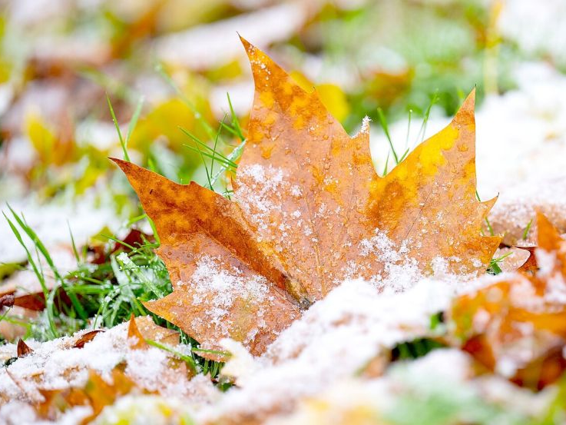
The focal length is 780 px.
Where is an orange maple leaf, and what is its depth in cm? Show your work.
Pixel: (307, 215)
Edges: (160, 255), (473, 172)
Apparent size = √((473 − 160)² + (255 − 172)²) = 324 px
True size ≈ 11.1 cm
Depth = focal length × true size / apparent size = 780 × 11.1 / 324 = 26.7 cm
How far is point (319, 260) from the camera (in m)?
0.266
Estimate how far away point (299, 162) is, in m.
0.271
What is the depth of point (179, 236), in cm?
26.3
